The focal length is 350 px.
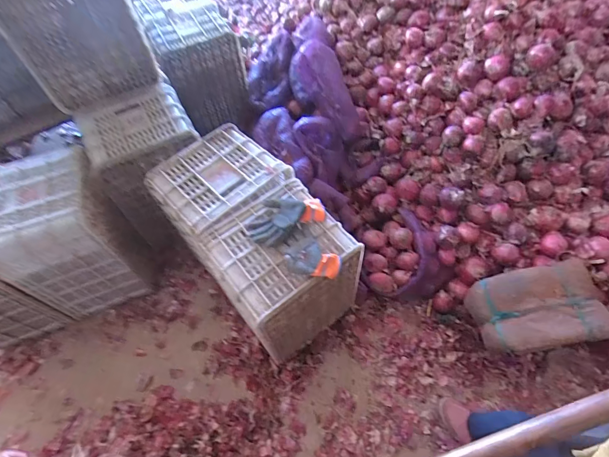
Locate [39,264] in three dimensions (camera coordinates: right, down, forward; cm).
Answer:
(-80.7, 11.0, 106.9)

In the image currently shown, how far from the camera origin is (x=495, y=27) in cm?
131.0

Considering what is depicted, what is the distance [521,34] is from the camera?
130.0 centimetres

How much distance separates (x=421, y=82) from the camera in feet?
4.726

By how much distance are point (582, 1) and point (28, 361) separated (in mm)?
2547

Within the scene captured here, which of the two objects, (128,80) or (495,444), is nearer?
(495,444)

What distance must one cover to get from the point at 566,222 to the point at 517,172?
9.41 inches

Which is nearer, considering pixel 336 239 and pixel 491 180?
pixel 336 239

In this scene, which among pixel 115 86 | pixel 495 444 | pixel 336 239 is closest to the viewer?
pixel 495 444

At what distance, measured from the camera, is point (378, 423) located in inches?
44.62

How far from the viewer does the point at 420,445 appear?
3.589ft

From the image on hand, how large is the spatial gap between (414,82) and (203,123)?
1106 mm

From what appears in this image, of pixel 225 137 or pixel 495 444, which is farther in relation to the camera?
pixel 225 137

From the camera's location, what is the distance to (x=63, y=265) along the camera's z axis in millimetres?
1113

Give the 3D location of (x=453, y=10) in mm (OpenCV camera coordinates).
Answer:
(624, -913, 1455)

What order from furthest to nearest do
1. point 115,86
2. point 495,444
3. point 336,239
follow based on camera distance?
point 115,86, point 336,239, point 495,444

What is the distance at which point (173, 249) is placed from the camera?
5.163ft

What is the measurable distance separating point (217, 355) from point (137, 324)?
0.361 m

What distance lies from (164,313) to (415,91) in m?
1.352

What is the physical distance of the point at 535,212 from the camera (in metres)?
1.237

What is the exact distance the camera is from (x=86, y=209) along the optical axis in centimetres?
105.6

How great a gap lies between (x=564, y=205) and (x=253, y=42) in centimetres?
195.3

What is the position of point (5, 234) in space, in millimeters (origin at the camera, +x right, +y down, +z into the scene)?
(-836, 18, 983)
